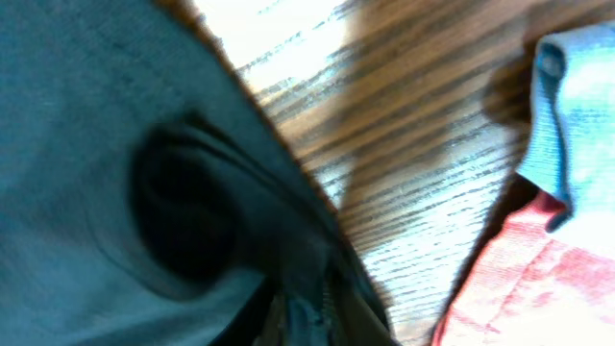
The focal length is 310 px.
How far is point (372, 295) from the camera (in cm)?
10.2
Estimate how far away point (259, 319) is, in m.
0.062
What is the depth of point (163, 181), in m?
0.081
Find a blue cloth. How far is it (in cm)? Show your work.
Pixel: (569, 161)
Endpoints: (566, 33), (566, 241)
Size in pixels = 241 - 33 = 208 px
Real size ≈ 3.8 cm
Distance from the camera = focal length × real size / size in pixels = 310 × 3.8 / 208 = 5.7 cm
